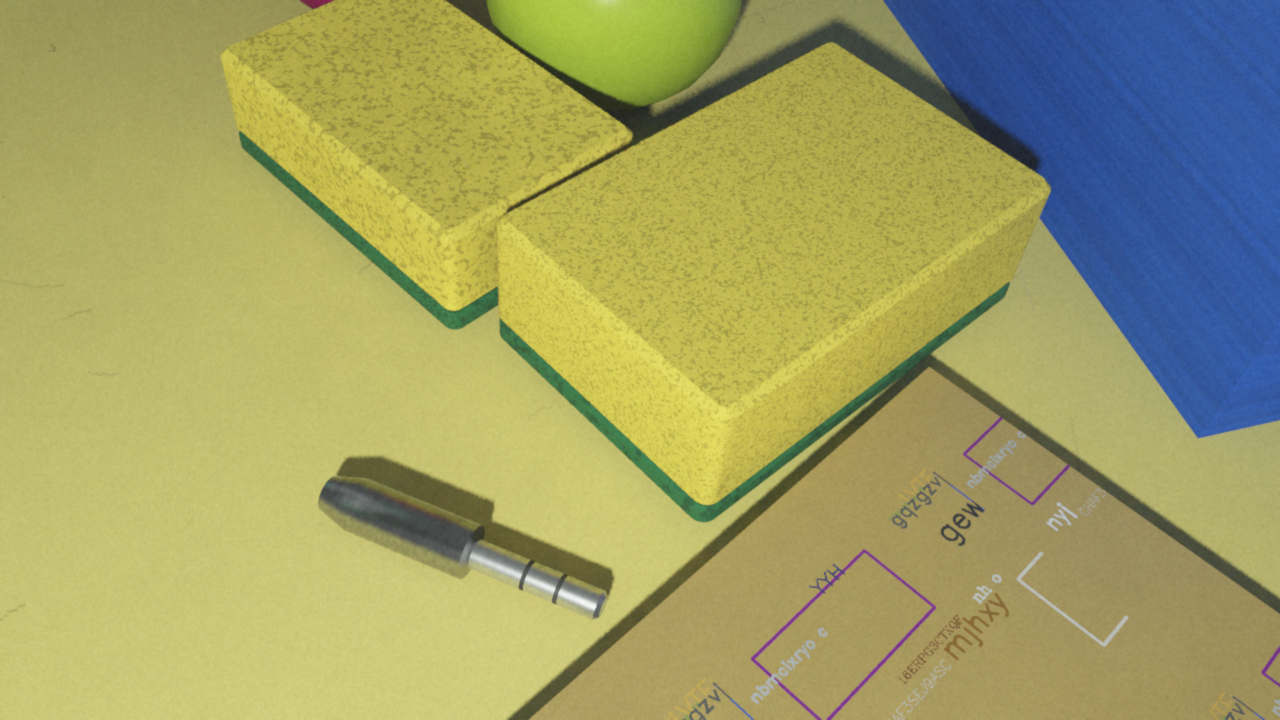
[request] How far away from the viewer does the surface at (790,687) sit in cm?
[reply] 23.2 centimeters
[request] How far would I have to move to get from the plug at pixel (446,542) to the sponge at pixel (412,136) in a straight line in cm?
[reply] 10.4 centimeters
[request] Tell me the distance from the viewpoint to the plug at pixel (446,542). Measure in cm.
[reply] 24.5 centimeters
[request] Camera-to-surface at (1095,260) range in cm?
[reply] 31.8 centimeters
[request] Please give distance of the surface at (1095,260) from the surface at (628,667). Measure in cm.
[reply] 17.2 centimeters
[request] Does the sponge at pixel (412,136) sit beyond the 10 centimeters mark from the camera? Answer yes or no.
[reply] Yes
